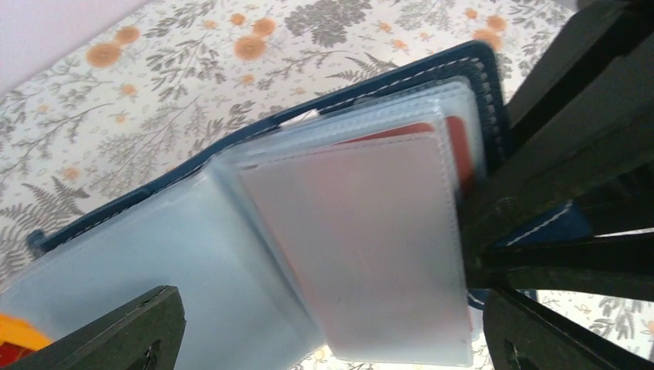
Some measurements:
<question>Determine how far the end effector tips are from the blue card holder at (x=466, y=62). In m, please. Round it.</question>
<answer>0.07 m</answer>
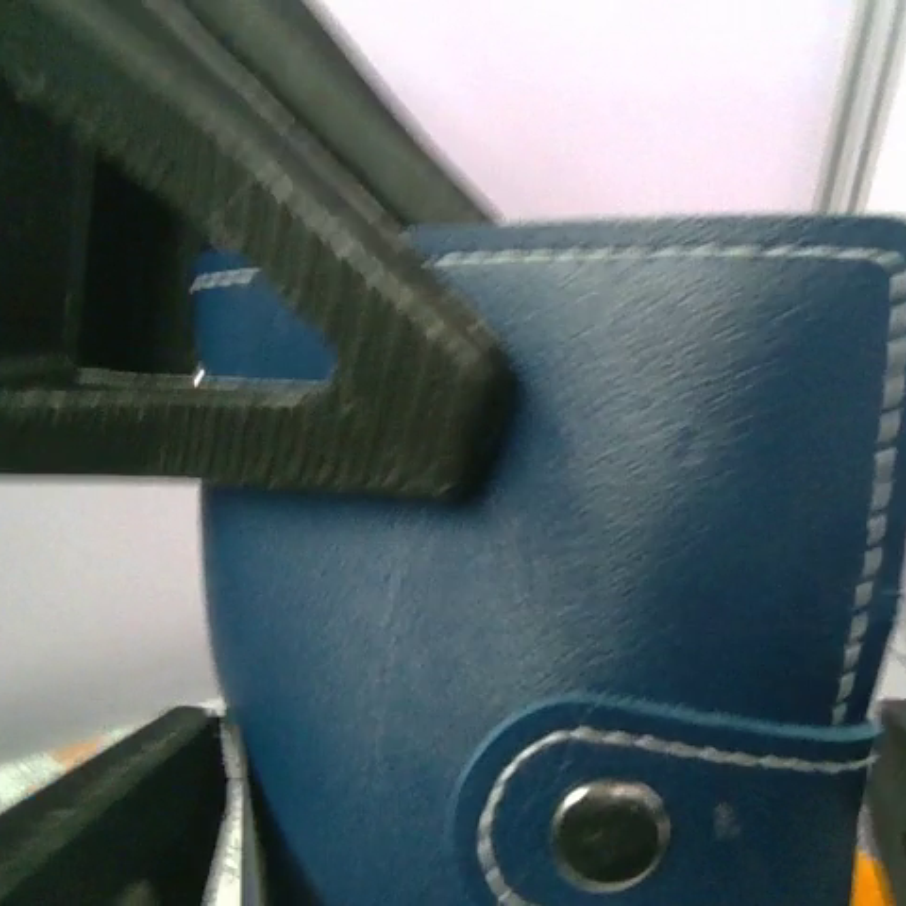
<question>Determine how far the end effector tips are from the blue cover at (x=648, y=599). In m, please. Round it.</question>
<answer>0.03 m</answer>
